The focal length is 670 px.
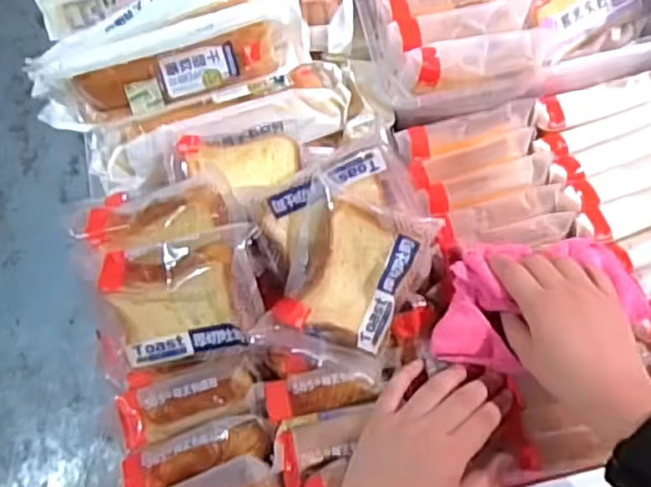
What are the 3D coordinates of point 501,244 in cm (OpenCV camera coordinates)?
(14.7, 0.0, 56.6)

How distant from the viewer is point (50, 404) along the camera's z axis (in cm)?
136.4

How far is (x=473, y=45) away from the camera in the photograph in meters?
0.553

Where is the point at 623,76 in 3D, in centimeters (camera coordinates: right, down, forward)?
(27.3, -15.4, 60.6)

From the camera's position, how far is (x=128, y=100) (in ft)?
1.967

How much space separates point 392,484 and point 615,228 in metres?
0.288

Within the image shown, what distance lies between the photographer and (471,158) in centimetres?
60.1

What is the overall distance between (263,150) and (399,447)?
0.263m

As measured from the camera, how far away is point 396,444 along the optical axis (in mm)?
487

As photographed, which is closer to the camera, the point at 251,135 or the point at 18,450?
the point at 251,135

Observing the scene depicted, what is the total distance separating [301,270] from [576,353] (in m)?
0.207

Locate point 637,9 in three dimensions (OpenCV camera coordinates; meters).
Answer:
(0.294, -0.221, 0.619)

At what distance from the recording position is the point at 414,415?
49.7 centimetres

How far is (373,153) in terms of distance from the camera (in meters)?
0.525

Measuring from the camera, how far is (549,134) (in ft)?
1.991

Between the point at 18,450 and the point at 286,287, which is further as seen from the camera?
the point at 18,450

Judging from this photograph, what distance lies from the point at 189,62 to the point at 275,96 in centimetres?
8.4

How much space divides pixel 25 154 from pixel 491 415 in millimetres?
1352

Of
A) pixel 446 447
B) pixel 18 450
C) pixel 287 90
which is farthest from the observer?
pixel 18 450

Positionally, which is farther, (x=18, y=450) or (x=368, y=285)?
(x=18, y=450)

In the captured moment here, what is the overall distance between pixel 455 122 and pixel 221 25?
0.757 feet

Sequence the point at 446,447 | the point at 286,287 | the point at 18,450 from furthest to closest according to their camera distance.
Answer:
the point at 18,450 > the point at 286,287 > the point at 446,447

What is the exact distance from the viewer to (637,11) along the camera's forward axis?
0.619 m
